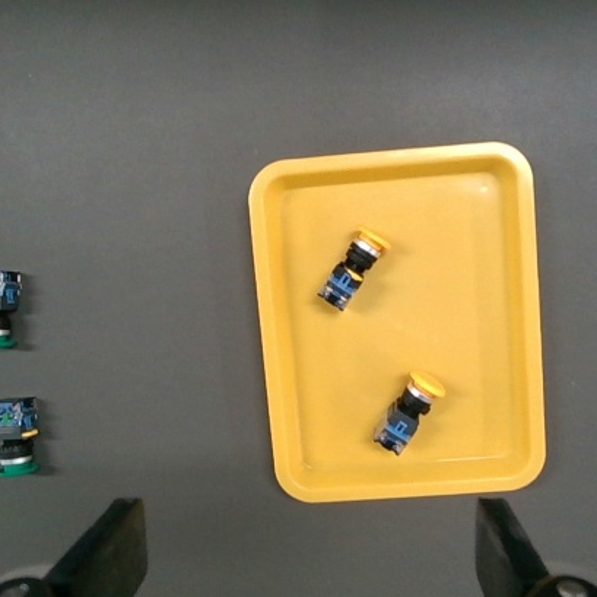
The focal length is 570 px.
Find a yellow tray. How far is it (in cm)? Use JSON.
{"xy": [447, 305], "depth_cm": 56.5}
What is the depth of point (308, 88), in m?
0.551
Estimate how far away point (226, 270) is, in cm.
57.3
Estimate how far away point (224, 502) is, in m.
0.600
